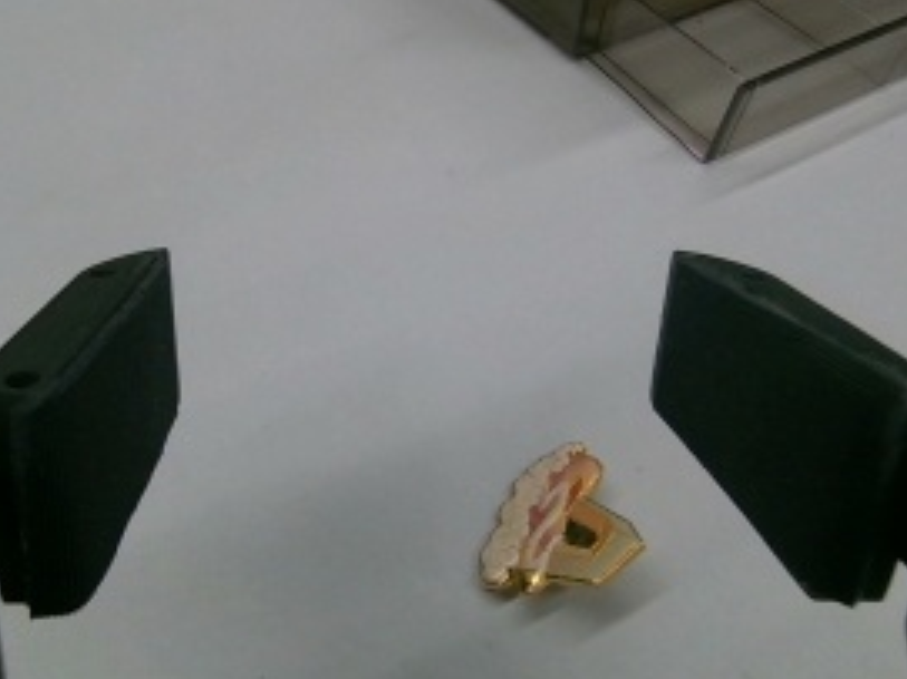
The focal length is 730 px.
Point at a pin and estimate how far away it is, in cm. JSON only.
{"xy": [557, 523], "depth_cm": 15.4}
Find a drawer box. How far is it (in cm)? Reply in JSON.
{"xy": [734, 5], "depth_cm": 27.9}
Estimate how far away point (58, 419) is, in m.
0.071
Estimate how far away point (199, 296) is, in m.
0.211
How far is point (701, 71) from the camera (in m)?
0.225
